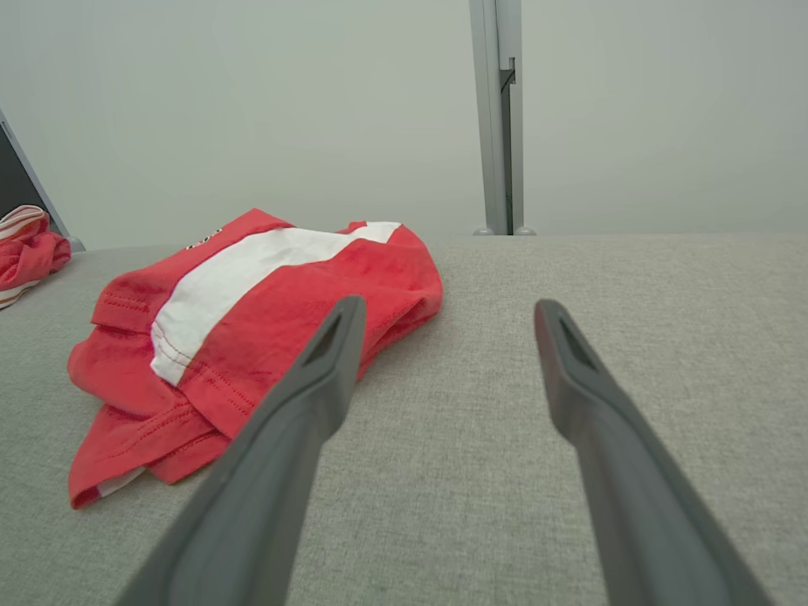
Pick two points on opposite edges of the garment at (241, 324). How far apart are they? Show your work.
True size ≈ 22.2 cm
Edges: (103, 405), (407, 228)
Apparent size = √((407 - 103)² + (405 - 228)²) = 352 px
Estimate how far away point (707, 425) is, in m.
0.204
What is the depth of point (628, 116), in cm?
59.9
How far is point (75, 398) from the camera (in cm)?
26.7
